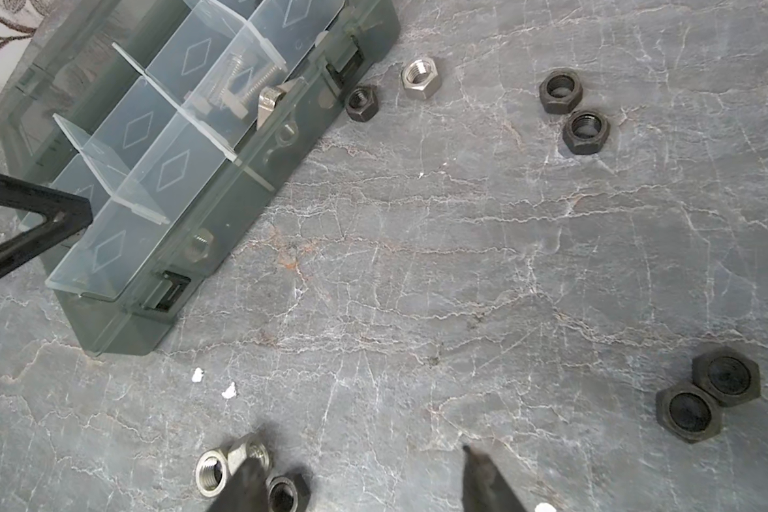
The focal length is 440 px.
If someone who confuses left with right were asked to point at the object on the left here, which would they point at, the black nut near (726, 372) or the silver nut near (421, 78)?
The black nut.
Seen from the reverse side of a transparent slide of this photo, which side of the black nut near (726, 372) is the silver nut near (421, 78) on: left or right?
Right.
